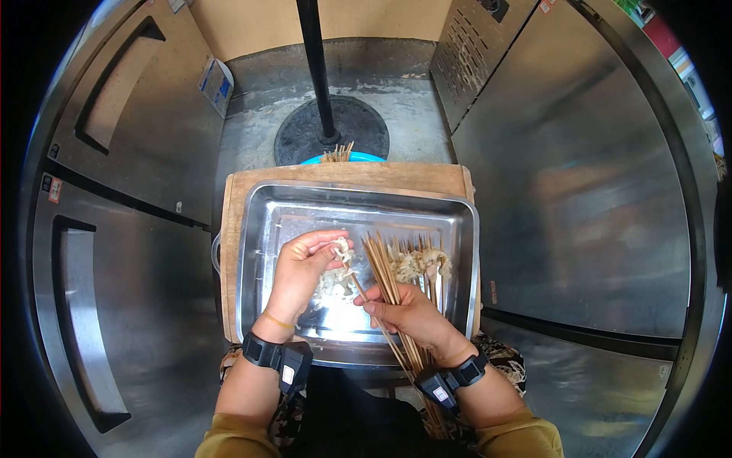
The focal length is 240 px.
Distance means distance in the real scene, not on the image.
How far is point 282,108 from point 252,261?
74.1cm

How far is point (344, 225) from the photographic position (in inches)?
15.40

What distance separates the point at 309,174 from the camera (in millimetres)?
402

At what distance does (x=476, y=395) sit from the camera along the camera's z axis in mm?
238

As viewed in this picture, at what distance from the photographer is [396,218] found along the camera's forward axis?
40.0 centimetres

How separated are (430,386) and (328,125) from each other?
69.5 centimetres

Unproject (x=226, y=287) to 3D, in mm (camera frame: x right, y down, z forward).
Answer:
(-274, 98, 362)

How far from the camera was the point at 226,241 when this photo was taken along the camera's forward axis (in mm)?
371

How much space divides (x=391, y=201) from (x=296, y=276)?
21.3cm

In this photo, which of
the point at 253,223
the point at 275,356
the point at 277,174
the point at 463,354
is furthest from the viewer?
the point at 277,174

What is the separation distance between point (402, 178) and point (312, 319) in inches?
11.53

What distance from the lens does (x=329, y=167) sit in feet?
1.35

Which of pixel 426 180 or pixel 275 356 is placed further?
pixel 426 180

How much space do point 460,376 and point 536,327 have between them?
0.807 ft

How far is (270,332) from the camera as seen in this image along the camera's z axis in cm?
23.7

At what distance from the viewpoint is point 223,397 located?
19.8cm

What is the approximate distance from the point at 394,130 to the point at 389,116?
67mm

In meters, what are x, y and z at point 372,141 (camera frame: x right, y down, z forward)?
(-0.011, -0.321, 0.762)

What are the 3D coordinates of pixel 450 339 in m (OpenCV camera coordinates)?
(0.093, 0.130, 0.261)

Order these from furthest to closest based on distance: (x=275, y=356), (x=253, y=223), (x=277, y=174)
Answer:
(x=277, y=174) > (x=253, y=223) > (x=275, y=356)

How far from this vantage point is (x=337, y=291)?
37.7 cm

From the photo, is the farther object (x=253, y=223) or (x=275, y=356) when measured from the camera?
(x=253, y=223)

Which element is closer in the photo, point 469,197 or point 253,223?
point 253,223
